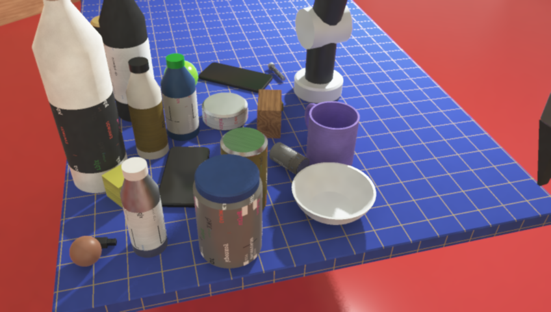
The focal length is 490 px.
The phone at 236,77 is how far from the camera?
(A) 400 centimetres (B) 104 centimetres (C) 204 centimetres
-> B
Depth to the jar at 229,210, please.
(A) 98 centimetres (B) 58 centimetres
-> B
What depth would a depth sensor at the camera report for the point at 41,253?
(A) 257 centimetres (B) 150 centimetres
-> B
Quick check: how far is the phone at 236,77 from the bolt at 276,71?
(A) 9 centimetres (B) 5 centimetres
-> A
